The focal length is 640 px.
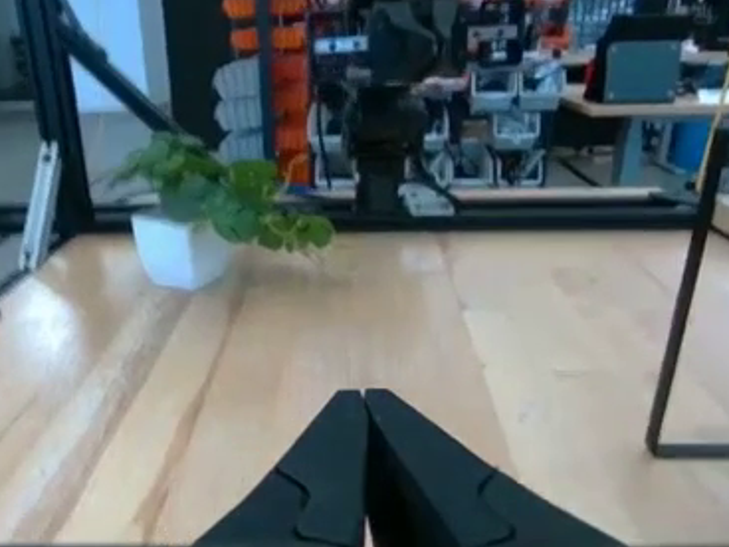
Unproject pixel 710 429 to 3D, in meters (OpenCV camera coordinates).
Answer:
(0.203, 0.093, 0.395)

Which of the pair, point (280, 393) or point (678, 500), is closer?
point (678, 500)

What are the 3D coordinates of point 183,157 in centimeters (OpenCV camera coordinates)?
(-15.5, -9.8, 53.5)

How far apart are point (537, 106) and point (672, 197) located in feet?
5.21

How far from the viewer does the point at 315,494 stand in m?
0.07

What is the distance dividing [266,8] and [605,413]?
2.65 meters

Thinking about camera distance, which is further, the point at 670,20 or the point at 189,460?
the point at 670,20

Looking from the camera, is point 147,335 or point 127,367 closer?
point 127,367

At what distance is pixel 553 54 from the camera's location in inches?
89.65

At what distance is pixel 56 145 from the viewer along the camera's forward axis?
2.274ft

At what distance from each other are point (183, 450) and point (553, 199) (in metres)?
0.59

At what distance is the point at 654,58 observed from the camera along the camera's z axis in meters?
2.20

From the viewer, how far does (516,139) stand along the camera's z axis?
2342mm

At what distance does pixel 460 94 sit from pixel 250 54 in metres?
1.01

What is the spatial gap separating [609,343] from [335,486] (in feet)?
1.53

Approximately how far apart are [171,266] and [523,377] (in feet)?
1.06

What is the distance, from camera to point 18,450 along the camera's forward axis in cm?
35.8

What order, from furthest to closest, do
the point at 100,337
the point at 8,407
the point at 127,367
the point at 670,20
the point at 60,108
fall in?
the point at 670,20
the point at 60,108
the point at 100,337
the point at 127,367
the point at 8,407

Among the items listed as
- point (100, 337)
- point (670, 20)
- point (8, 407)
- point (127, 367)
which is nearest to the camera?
point (8, 407)

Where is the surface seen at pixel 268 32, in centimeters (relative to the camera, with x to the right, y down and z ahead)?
(-42.0, -102.8, 275.6)

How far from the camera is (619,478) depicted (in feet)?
1.16

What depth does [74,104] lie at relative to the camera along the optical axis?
694mm

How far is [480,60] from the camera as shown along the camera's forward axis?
567 millimetres
